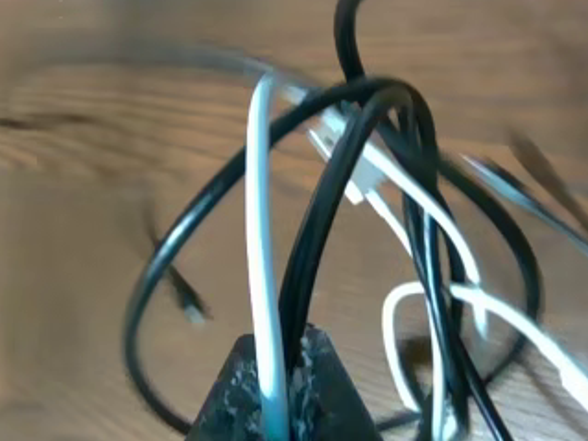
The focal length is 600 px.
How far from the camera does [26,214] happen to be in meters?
0.513

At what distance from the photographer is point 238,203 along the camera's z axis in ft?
1.210

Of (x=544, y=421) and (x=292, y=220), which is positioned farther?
(x=292, y=220)

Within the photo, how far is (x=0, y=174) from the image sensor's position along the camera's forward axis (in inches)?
21.68

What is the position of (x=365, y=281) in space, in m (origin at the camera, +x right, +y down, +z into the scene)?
(0.036, 0.031, 0.310)

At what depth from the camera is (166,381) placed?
384 millimetres

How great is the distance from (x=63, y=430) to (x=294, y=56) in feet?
1.034

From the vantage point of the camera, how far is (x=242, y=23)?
389mm

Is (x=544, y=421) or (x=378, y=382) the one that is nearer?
(x=544, y=421)

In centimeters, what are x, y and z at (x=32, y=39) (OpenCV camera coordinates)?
(-25.4, -17.5, 55.6)

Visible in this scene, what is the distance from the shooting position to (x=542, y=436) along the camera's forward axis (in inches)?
10.01

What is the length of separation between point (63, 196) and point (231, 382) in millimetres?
443

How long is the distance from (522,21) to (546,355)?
15.1 cm

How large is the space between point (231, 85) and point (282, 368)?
0.321 meters

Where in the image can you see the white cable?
[258,222]

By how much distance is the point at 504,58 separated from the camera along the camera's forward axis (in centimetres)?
28.2

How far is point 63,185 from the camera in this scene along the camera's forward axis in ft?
1.596

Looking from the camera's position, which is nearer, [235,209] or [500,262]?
[500,262]
